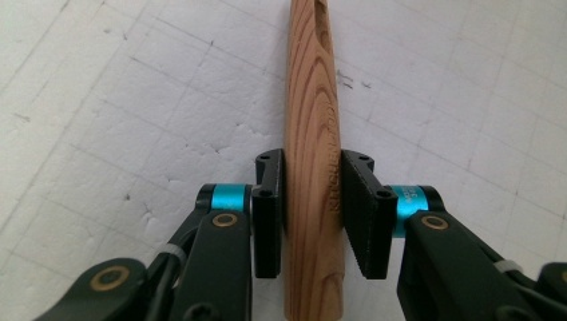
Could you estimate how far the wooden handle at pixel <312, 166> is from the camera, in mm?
~82 millimeters.
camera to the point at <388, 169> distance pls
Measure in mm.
~117 millimeters.
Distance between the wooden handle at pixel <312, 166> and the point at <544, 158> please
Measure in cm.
~12 centimeters.
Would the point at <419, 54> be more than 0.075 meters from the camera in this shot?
Yes.
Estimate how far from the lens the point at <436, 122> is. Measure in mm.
~123 millimeters.
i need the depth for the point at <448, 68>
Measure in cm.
~13 centimeters.
